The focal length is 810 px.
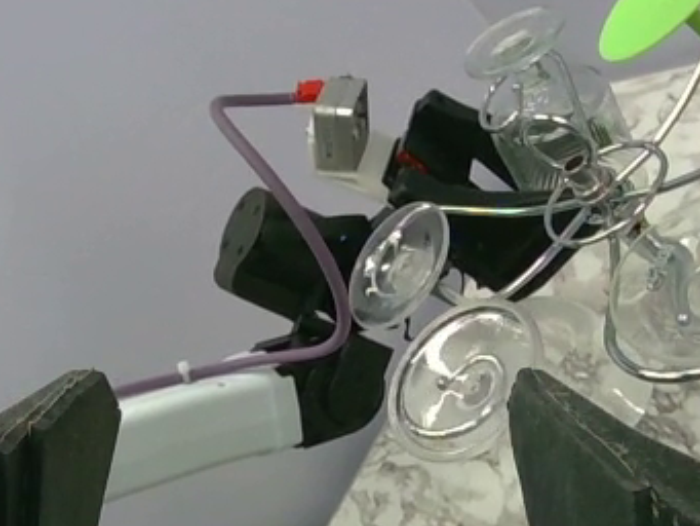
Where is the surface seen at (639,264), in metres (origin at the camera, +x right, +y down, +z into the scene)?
(0.099, 0.000, 0.278)

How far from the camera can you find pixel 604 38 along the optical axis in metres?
0.395

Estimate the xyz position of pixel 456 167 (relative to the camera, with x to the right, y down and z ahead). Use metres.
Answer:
(0.065, -0.058, 0.496)

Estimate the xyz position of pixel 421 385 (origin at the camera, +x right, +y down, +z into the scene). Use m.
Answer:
(0.029, 0.049, 0.323)

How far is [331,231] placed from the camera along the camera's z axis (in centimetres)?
49.8

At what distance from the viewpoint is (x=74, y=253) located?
762 millimetres

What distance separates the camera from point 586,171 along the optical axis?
0.337 meters

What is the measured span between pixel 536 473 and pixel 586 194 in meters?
0.226

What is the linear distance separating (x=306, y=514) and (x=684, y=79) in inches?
24.99

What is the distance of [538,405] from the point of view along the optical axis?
4.97 inches

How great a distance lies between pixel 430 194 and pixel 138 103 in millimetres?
454

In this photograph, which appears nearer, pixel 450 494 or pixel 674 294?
pixel 674 294

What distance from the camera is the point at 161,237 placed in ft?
2.641

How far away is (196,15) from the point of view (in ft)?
2.690

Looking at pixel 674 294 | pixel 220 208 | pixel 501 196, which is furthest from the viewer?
pixel 220 208

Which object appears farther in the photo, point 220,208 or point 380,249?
point 220,208

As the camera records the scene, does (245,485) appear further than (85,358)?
Yes

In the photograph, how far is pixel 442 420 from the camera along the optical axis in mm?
306

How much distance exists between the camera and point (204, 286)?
830 mm

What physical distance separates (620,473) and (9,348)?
73.0 cm

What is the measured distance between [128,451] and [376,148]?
23.0cm

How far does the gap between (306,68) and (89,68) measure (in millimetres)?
236

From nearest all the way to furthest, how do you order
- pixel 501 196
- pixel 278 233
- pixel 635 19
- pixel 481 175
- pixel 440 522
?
pixel 635 19
pixel 501 196
pixel 278 233
pixel 481 175
pixel 440 522
